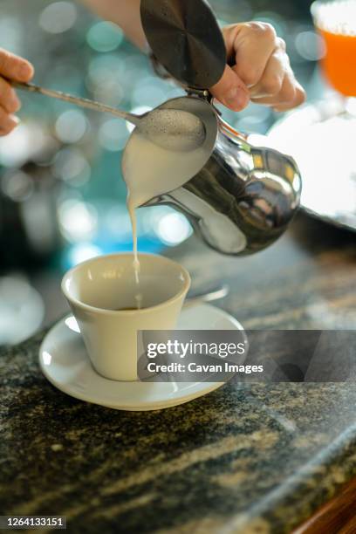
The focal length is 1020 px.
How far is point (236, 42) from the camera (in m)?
0.75
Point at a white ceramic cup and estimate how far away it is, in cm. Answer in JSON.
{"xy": [119, 294], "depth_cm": 75.8}
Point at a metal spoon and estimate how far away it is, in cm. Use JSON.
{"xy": [148, 122], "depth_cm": 72.6}
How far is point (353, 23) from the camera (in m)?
0.96
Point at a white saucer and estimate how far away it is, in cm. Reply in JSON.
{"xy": [114, 393], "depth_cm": 69.1}
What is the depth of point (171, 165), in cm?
71.9
